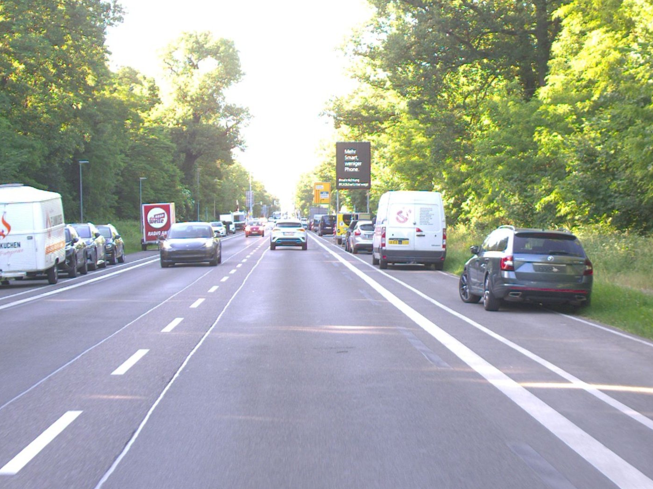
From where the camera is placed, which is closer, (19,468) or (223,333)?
(19,468)

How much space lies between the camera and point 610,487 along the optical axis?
9.23 metres

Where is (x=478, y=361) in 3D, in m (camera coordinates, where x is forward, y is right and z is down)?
(17.14, 1.62, 1.24)

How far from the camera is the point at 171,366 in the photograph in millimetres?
16069

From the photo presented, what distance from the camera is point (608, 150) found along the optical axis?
50306 mm

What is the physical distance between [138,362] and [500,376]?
152 inches

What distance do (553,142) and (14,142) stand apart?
23.2 metres

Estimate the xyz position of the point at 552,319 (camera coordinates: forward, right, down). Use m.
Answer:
(24.66, 3.46, 1.14)

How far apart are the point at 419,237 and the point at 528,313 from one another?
906 inches

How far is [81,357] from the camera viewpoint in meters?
17.4

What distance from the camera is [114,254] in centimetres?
5251

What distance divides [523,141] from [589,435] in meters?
52.5

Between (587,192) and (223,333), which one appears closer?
(223,333)

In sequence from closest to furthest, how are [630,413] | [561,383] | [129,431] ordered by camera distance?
[129,431]
[630,413]
[561,383]

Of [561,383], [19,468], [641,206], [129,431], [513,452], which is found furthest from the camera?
[641,206]

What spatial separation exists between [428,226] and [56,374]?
3414 centimetres

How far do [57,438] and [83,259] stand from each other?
113 ft

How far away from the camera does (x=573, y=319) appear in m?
24.7

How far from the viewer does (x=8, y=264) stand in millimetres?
39255

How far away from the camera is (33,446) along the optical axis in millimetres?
10534

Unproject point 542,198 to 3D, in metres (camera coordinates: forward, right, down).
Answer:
(68.65, 9.23, -1.94)

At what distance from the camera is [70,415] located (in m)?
12.2

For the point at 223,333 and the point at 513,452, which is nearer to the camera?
the point at 513,452
